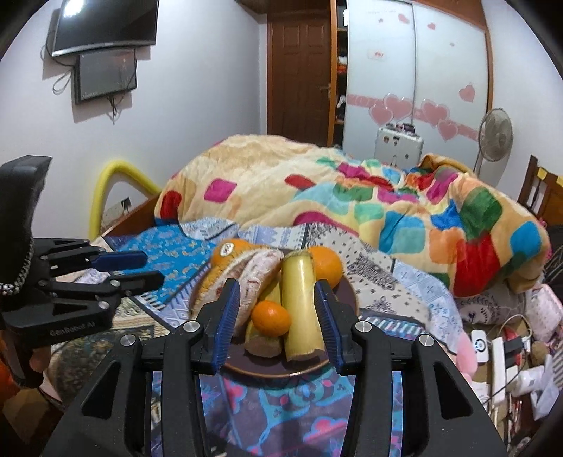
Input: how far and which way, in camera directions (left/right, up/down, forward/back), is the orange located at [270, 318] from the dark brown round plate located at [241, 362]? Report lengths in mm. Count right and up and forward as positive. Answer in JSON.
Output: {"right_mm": 27, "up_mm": 51, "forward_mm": -7}
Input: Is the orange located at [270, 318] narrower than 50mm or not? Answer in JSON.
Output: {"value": true}
